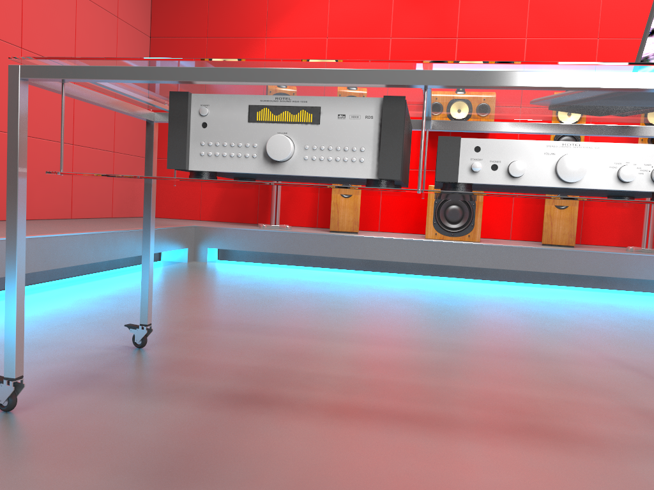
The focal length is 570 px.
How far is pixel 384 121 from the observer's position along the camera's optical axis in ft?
3.19

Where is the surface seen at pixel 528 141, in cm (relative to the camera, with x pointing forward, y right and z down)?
(95, 34, -17)

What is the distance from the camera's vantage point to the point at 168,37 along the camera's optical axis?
4688mm

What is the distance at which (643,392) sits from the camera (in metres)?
1.48

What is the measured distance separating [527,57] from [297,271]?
7.71ft

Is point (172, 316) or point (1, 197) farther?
point (1, 197)

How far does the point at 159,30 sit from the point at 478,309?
361cm

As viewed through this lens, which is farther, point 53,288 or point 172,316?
point 53,288

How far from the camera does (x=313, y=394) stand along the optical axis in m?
1.33

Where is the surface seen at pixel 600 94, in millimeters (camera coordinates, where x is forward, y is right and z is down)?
(1086, 524, -288)

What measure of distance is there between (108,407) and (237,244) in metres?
2.71

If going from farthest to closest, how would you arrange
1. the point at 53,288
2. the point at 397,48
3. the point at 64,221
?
1. the point at 397,48
2. the point at 64,221
3. the point at 53,288

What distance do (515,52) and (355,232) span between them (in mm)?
1818

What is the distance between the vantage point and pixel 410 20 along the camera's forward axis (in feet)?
14.2

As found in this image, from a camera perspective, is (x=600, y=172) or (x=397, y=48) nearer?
(x=600, y=172)

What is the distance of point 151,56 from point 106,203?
4.47ft

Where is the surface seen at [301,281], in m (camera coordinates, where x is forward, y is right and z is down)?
(3.24, -0.15, 0.21)

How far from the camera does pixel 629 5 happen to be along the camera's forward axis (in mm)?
4051

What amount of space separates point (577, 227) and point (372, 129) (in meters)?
3.67

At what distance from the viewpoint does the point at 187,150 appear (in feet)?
3.43

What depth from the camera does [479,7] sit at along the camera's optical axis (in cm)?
423

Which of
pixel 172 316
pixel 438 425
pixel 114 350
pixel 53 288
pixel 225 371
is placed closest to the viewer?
pixel 438 425

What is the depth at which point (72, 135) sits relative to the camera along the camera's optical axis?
3.80 metres
